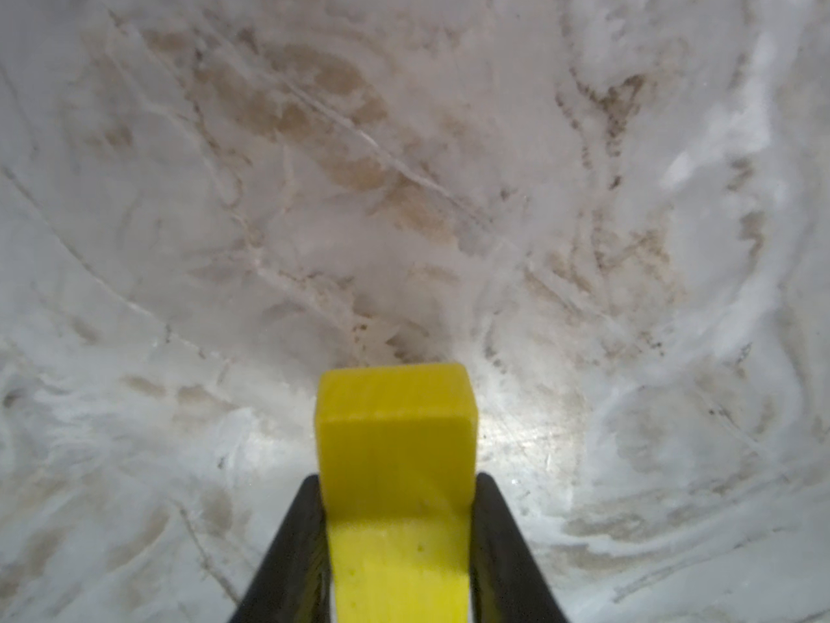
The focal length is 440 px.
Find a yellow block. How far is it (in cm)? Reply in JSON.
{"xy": [397, 417], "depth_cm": 7.8}
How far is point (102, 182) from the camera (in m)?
0.09
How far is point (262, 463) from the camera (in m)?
0.12
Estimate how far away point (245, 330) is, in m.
0.10
